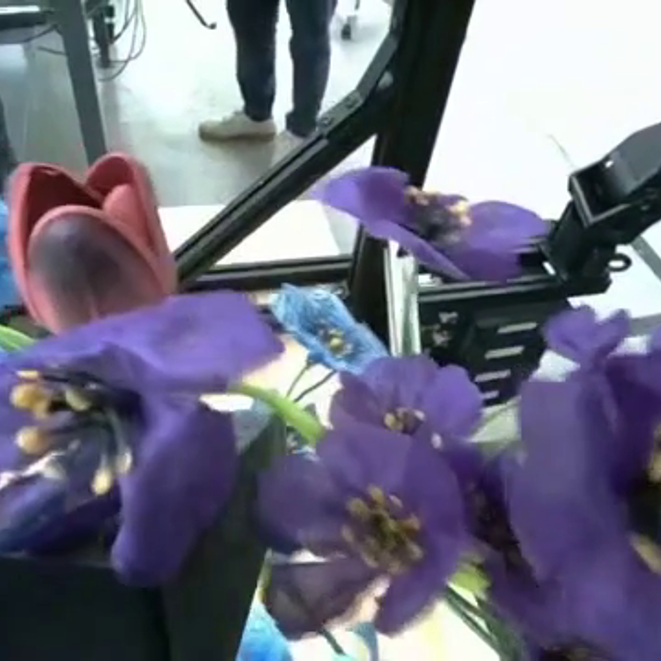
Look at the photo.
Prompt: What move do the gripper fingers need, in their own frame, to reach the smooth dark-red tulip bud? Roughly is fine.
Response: left by 7 centimeters, then up by 3 centimeters, then forward by 2 centimeters

